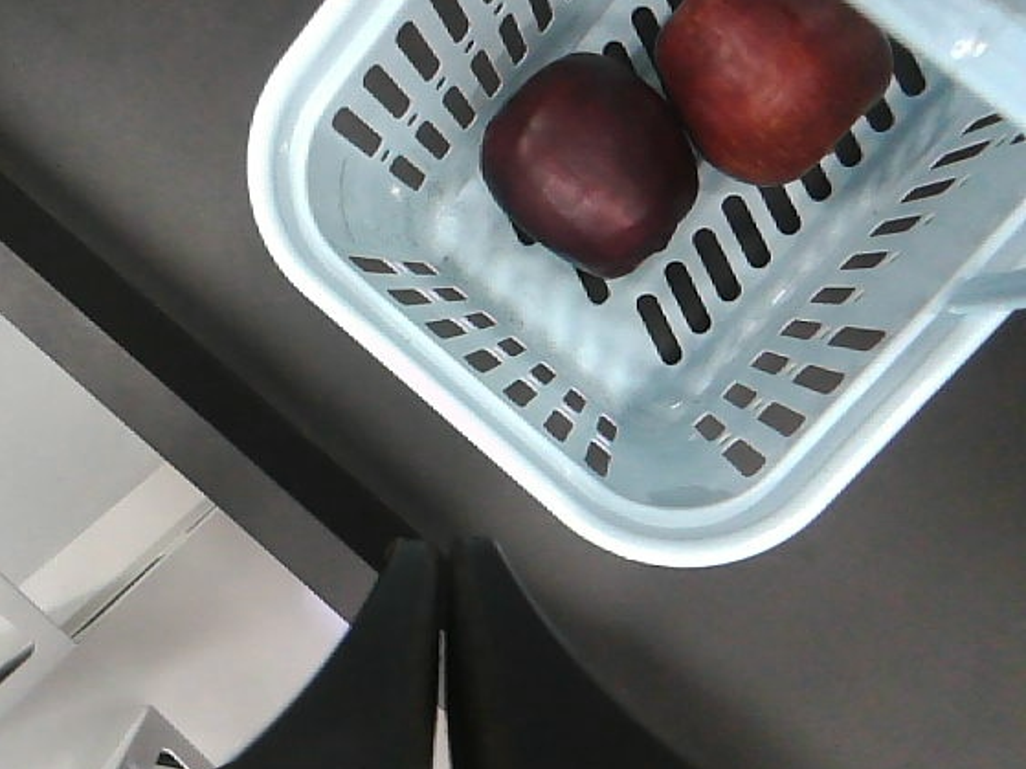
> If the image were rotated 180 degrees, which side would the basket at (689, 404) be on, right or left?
Left.
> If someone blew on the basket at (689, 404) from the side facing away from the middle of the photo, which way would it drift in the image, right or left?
Left.
